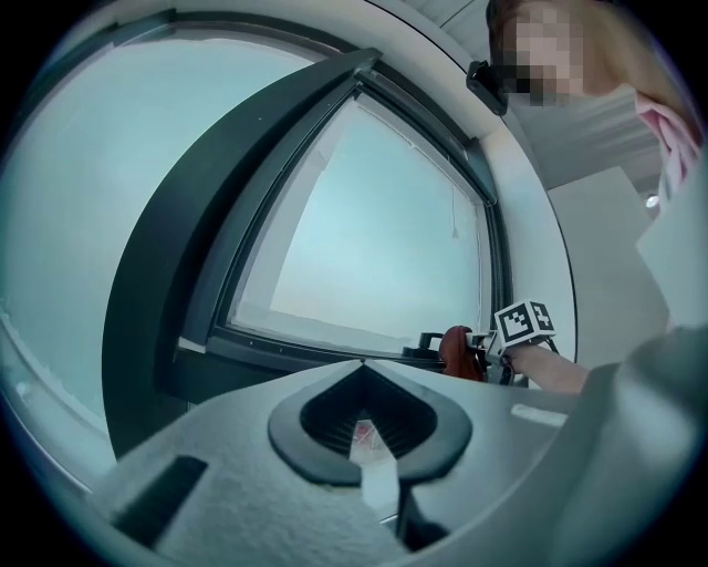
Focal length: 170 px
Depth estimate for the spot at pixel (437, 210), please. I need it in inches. Somewhere near 20.7 in.
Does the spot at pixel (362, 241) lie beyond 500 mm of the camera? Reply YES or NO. NO
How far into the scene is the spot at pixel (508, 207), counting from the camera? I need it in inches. It's about 26.0 in away.
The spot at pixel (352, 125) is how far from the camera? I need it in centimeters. 39.7 cm or so.
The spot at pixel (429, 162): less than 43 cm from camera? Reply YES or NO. NO
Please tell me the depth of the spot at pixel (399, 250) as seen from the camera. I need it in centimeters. Around 40.4 cm.
